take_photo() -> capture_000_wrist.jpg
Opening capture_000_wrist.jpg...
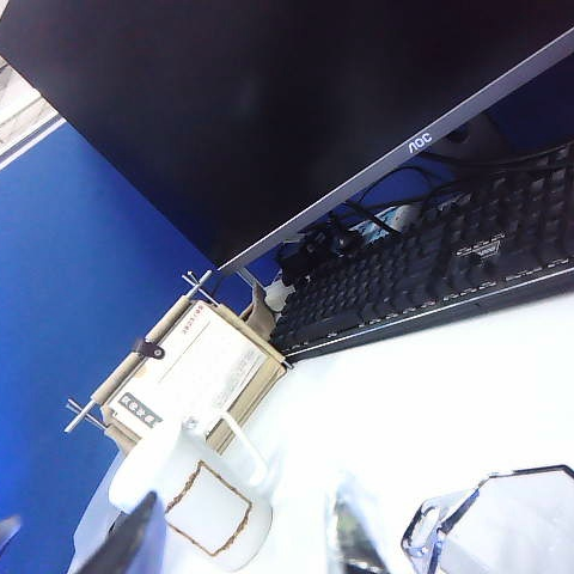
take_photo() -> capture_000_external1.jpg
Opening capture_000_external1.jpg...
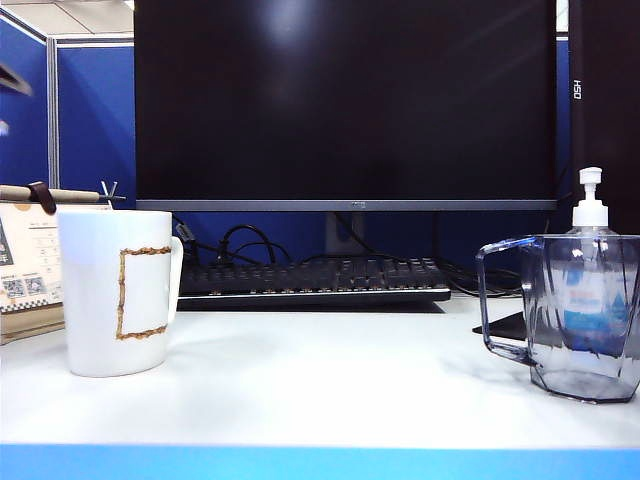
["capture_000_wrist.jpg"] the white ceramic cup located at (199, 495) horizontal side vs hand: left
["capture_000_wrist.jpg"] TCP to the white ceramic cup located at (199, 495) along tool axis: 219 mm
